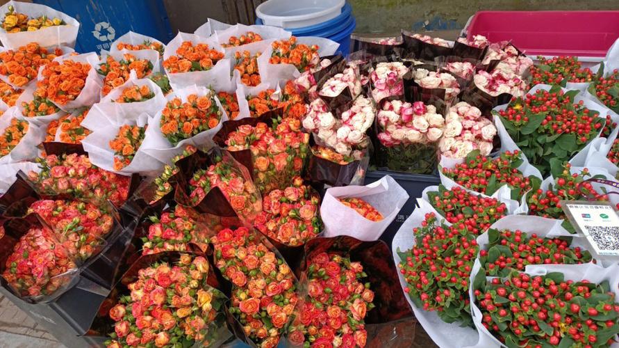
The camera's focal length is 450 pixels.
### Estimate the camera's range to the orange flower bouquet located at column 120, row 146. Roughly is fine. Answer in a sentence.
Looking through the camera, the orange flower bouquet located at column 120, row 146 is about 137 cm away.

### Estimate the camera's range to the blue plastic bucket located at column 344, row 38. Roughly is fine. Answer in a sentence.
Looking through the camera, the blue plastic bucket located at column 344, row 38 is about 204 cm away.

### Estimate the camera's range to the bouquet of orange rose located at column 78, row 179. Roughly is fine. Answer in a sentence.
Looking through the camera, the bouquet of orange rose located at column 78, row 179 is about 137 cm away.

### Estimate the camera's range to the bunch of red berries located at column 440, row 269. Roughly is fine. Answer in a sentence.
Looking through the camera, the bunch of red berries located at column 440, row 269 is about 102 cm away.

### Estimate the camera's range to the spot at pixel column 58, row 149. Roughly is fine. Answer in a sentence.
Looking through the camera, the spot at pixel column 58, row 149 is about 143 cm away.

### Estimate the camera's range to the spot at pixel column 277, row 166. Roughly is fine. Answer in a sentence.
Looking through the camera, the spot at pixel column 277, row 166 is about 126 cm away.

